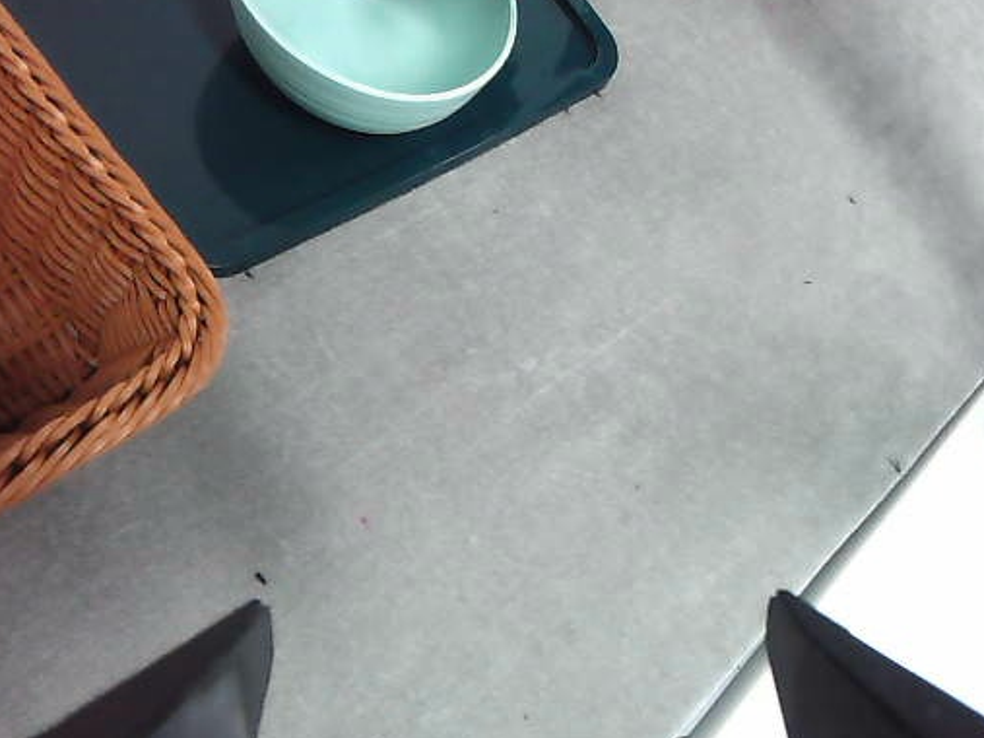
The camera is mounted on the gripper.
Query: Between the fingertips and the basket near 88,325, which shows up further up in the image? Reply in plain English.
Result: The basket near 88,325 is further up in the image.
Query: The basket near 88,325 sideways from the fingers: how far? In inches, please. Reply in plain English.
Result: The sideways correction needed to align the end effector with the basket near 88,325 is 6.0 inches to the left.
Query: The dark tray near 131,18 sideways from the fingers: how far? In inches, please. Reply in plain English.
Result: The sideways correction needed to align the end effector with the dark tray near 131,18 is 6.6 inches to the left.
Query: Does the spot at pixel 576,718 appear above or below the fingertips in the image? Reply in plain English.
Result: The spot at pixel 576,718 appears below the fingertips in the image.
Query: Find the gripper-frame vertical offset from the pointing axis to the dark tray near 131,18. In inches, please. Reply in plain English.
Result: The TCP, moving up or down in the tool frame to center on the dark tray near 131,18, needs to go 3.7 inches up.
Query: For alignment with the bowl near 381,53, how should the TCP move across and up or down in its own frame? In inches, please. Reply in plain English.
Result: The alignment correction needed for the bowl near 381,53 in the end effector's frame is 2.6 inches to the left and 3.2 inches up.
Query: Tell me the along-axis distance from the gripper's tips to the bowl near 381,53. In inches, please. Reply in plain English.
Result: Depth-wise, along the approach, the bowl near 381,53 lies in front of the fingers by 13.3 inches.
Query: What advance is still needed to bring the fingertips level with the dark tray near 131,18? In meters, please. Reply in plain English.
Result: The forward offset of the dark tray near 131,18 from the gripper's fingertips along the gripper's pointing direction is 0.303 meters.
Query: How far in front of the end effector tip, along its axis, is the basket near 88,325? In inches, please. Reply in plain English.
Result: Moving straight along its axis, the tool tip reaches the level of the basket near 88,325 after 7.7 inches.
